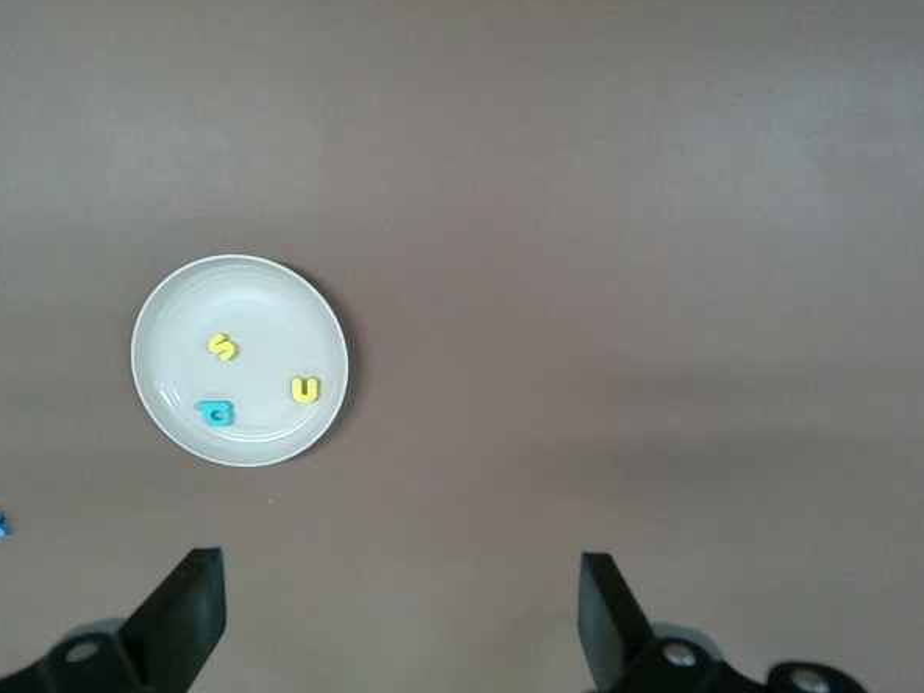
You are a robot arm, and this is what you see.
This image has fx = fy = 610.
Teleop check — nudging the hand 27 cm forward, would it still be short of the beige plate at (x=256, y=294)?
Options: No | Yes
Yes
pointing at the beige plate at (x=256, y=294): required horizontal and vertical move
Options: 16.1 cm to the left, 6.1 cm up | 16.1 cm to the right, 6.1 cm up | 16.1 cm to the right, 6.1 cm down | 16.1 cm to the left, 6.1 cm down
16.1 cm to the left, 6.1 cm up
